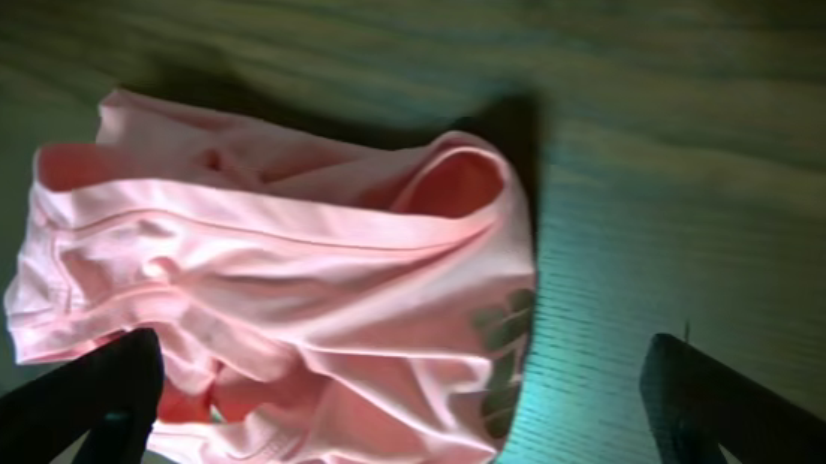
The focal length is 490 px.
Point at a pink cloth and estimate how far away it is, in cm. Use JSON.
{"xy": [319, 261], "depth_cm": 19.0}
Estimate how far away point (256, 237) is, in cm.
19.7
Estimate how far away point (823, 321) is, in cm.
18.1
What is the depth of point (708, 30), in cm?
17.0
